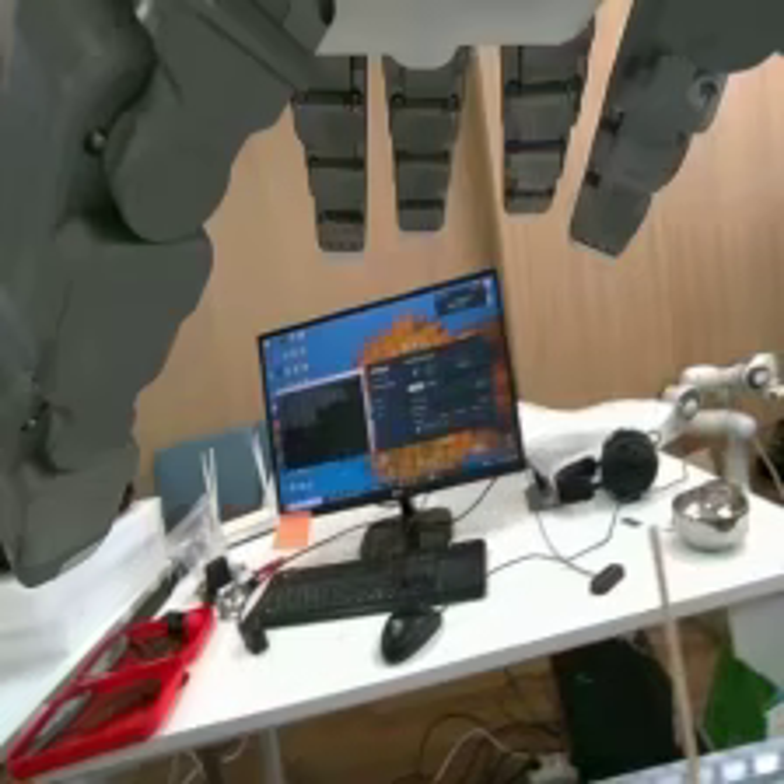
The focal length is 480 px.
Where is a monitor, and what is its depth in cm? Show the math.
Position in the image: (407, 397)
Edge pixels: (268, 416), (509, 374)
Size in the image = √((509 − 268)² + (416 − 374)²) = 245 px
Actual size ≈ 53.8 cm
Depth = focal length × actual size ÷ size in the image = 480 × 53.8 ÷ 245 = 105.4 cm
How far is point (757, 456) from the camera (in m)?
2.680
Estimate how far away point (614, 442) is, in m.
0.990
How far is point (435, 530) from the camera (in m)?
1.027
